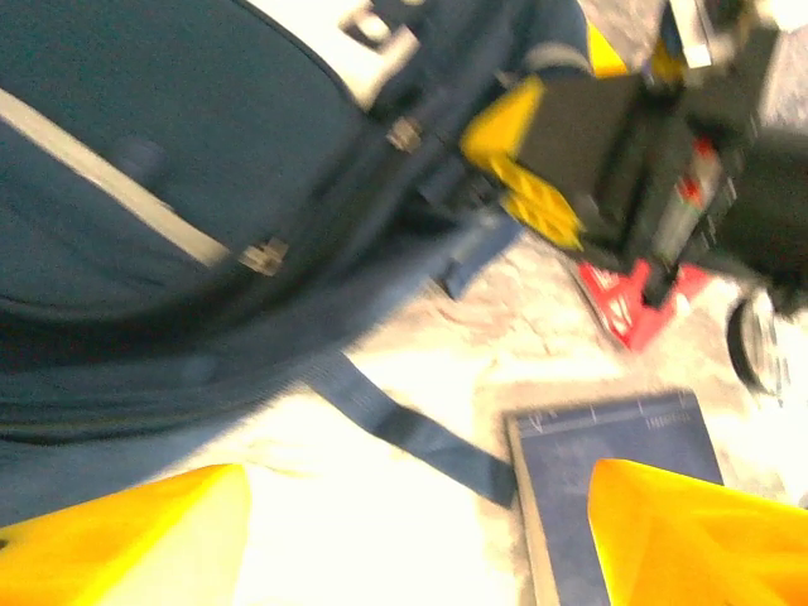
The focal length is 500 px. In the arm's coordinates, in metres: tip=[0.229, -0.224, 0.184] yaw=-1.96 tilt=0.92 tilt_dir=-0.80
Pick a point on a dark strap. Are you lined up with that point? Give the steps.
Dark strap: at (335, 379)
Spot straight below the gripper: (250, 493)
Gap right in the picture ≈ 0.038 m
Gap up in the picture ≈ 0.058 m
Picture right, in the arm's axes = (cos(yaw), sin(yaw)) = (cos(-1.96), sin(-1.96)) = (-0.379, -0.925)
Picture up, in the arm's axes = (-sin(yaw), cos(yaw)) = (0.925, -0.379)
Move = gap right × picture right + gap up × picture up = 0.038 × (-0.379, -0.925) + 0.058 × (0.925, -0.379) = (0.039, -0.057) m
New position = tip + move = (0.229, -0.224) + (0.039, -0.057) = (0.268, -0.281) m
Distance to move = √(0.039² + (-0.057)²) = 0.069 m
Lined up (within 0.02 m)? 0.069 ≥ 0.02, so no
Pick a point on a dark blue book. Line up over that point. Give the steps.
Dark blue book: at (652, 429)
Spot straight below the gripper: (250, 493)
Gap right in the picture ≈ 0.275 m
Gap up in the picture ≈ 0.044 m
Picture right, in the arm's axes = (cos(yaw), sin(yaw)) = (cos(-1.96), sin(-1.96)) = (-0.379, -0.925)
Picture up, in the arm's axes = (-sin(yaw), cos(yaw)) = (0.925, -0.379)
Move = gap right × picture right + gap up × picture up = 0.275 × (-0.379, -0.925) + 0.044 × (0.925, -0.379) = (-0.064, -0.271) m
New position = tip + move = (0.229, -0.224) + (-0.064, -0.271) = (0.165, -0.495) m
Distance to move = √((-0.064)² + (-0.271)²) = 0.278 m
Lined up already (within 0.02 m)? 0.278 ≥ 0.02, so no
